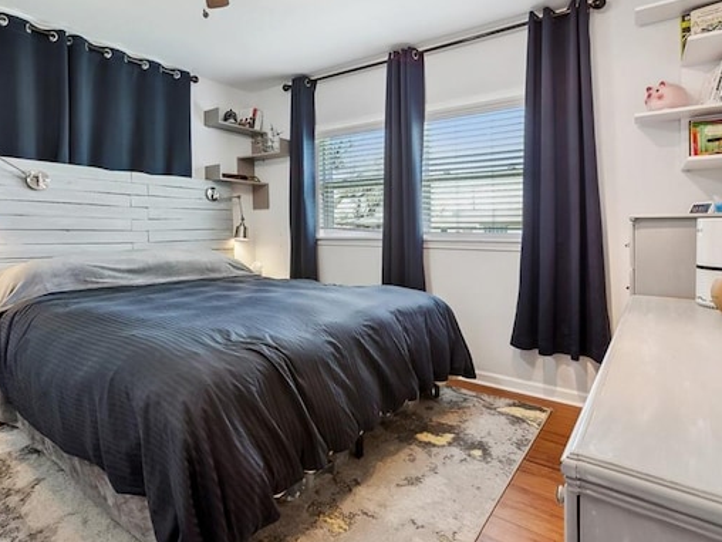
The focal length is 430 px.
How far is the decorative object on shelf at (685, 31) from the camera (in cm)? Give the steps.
Endpoints: (682, 15), (682, 55)
True span: about 21.8 cm
Span in pixels = 55 - 15 = 40 px
Depth = focal length * true span / span in pixels = 430 * 21.8 / 40 = 234.3 cm
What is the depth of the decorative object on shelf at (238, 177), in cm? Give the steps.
Endpoints: (221, 176), (259, 179)
True span: about 37.4 cm
Span in pixels = sqrt((259 - 221)^2 + (179 - 176)^2) = 38 px
Depth = focal length * true span / span in pixels = 430 * 37.4 / 38 = 423.2 cm
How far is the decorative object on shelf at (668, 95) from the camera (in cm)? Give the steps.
Endpoints: (644, 100), (690, 94)
True span: about 25.4 cm
Span in pixels = sqrt((690 - 644)^2 + (100 - 94)^2) = 46 px
Depth = focal length * true span / span in pixels = 430 * 25.4 / 46 = 237.4 cm
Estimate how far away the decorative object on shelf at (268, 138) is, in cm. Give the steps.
Endpoints: (252, 141), (284, 141)
True span: about 31.6 cm
Span in pixels = 284 - 252 = 32 px
Depth = focal length * true span / span in pixels = 430 * 31.6 / 32 = 424.6 cm
